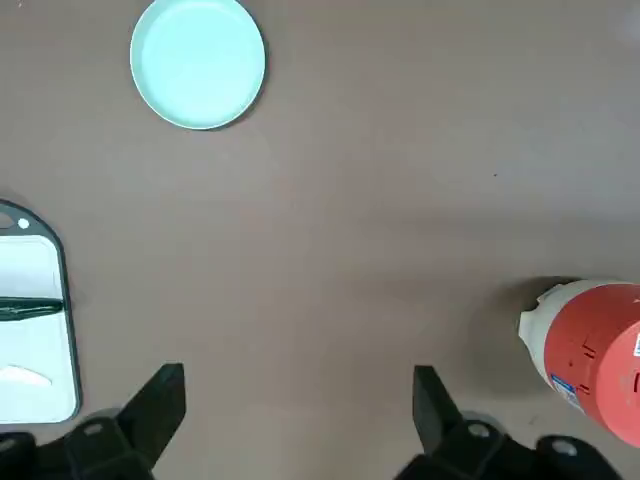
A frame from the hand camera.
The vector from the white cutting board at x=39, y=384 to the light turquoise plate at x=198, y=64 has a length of 564 mm.
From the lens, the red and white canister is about 455 mm away.
